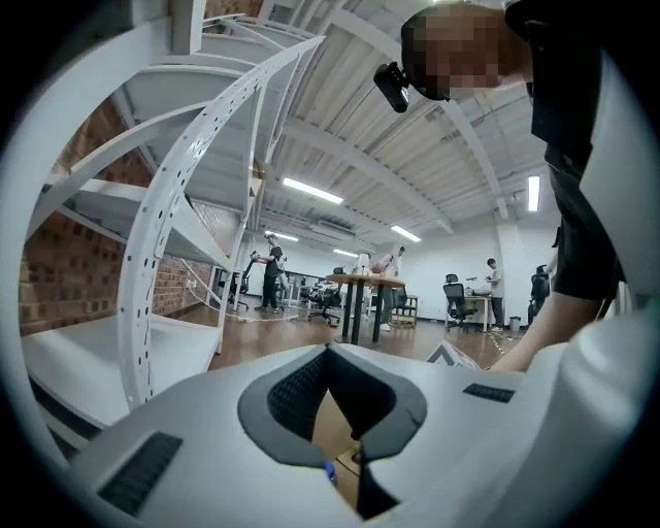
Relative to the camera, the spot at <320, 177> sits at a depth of 316 cm.
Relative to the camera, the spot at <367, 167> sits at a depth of 240 cm.
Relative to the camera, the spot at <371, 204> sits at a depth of 387 cm.
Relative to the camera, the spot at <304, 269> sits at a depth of 489 cm.
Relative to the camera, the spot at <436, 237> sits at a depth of 443 cm.
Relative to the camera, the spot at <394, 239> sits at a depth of 513 cm.
